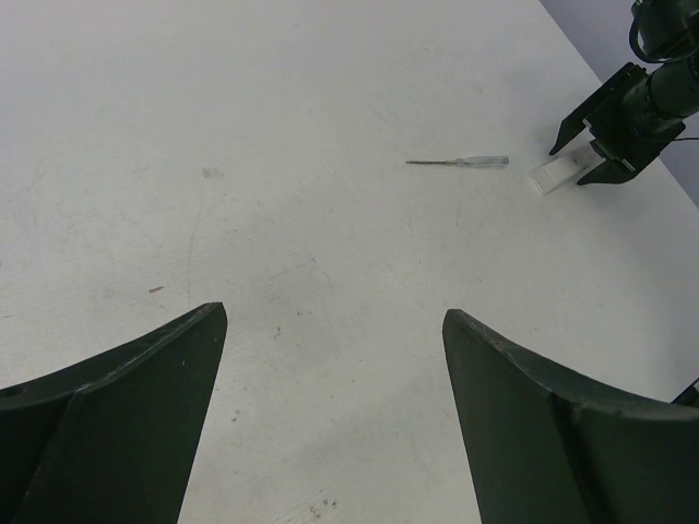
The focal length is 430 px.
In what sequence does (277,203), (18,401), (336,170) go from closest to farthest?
1. (18,401)
2. (277,203)
3. (336,170)

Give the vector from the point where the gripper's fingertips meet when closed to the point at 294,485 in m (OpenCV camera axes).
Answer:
(-0.038, 0.162, 0.200)

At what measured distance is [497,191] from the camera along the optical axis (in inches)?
20.62

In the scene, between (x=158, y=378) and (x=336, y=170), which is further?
(x=336, y=170)

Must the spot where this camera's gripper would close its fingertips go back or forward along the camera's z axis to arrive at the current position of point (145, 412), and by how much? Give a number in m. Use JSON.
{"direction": "back", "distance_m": 0.055}

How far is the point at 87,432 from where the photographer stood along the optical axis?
0.074 metres

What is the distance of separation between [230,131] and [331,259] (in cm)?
17.4

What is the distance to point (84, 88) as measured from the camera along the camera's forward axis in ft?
1.392

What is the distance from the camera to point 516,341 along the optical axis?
0.455 meters

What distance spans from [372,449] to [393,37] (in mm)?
508

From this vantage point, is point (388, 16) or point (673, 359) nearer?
point (673, 359)

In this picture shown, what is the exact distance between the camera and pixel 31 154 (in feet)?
1.270

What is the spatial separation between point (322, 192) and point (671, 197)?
0.516 metres

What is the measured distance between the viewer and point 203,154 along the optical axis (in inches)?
17.09

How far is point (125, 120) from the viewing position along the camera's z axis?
42.4cm

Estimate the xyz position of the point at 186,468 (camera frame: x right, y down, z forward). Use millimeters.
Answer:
(-45, 56, 118)

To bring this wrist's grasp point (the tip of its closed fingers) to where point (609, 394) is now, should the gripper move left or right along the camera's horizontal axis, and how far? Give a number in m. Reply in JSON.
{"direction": "right", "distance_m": 0.053}

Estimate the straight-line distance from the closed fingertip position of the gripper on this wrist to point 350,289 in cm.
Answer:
27.6

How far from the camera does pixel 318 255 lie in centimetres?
42.9

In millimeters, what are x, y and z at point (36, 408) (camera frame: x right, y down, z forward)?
(-45, 21, 62)

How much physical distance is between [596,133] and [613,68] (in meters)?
0.294

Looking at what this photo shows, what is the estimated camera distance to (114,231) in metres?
0.383

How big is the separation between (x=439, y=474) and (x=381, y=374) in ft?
0.332

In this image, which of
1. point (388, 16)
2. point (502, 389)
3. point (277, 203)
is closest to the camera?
point (502, 389)

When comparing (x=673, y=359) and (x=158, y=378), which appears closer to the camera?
(x=158, y=378)

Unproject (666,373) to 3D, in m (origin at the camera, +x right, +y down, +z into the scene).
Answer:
(0.372, 0.124, 0.494)

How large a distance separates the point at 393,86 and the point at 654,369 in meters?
0.459
